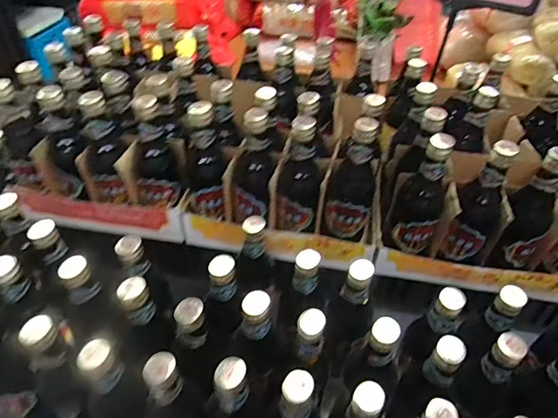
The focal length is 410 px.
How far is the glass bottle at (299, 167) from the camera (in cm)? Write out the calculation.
Edges: (311, 116), (291, 231)
Physical size ≈ 17.0 cm
Apparent size = sqrt((311 - 291)^2 + (231 - 116)^2) = 117 px
Distance = focal length * physical size / apparent size = 410 * 17.0 / 117 = 59.6 cm
